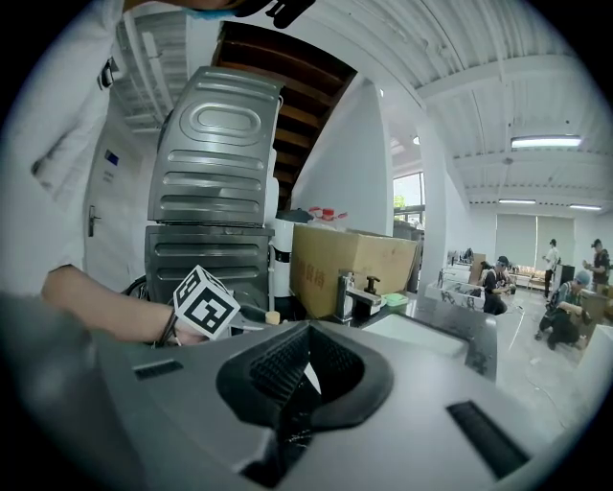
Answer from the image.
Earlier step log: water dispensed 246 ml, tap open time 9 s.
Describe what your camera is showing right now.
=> A fisheye view past a dark gripper shows a sink with a tap, a cardboard box, stacked grey ribbed metal panels, a person's arm close by, and several people working in a bright white room in the background.
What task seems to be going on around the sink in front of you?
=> Unclear, perhaps something at the sink
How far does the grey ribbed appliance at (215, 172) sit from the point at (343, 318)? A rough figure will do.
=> 28 in
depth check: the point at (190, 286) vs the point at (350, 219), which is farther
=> The point at (350, 219)
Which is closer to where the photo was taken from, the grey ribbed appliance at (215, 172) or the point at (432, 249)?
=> The grey ribbed appliance at (215, 172)
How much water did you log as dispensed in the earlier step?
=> I logged 246 ml of water dispensed.
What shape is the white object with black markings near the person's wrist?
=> It is shaped like a cube.
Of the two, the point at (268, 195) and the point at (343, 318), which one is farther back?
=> The point at (268, 195)
